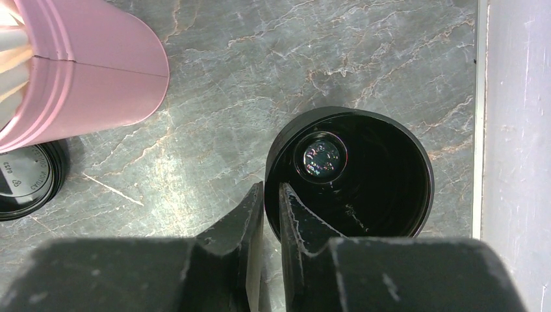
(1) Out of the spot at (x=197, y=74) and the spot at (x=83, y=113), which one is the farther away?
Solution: The spot at (x=197, y=74) lies farther out.
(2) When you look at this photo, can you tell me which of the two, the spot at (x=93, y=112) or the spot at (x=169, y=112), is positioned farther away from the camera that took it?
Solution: The spot at (x=169, y=112) is the farther one.
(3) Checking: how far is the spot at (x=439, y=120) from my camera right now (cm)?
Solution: 27.9 centimetres, roughly.
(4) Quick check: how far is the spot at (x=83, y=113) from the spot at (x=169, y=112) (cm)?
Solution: It comes to 11.5 centimetres.
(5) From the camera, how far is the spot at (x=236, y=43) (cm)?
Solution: I'd estimate 26.1 centimetres.
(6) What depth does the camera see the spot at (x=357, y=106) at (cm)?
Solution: 27.4 centimetres or so.
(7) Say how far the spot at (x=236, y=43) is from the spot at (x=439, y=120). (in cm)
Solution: roughly 21.2 centimetres
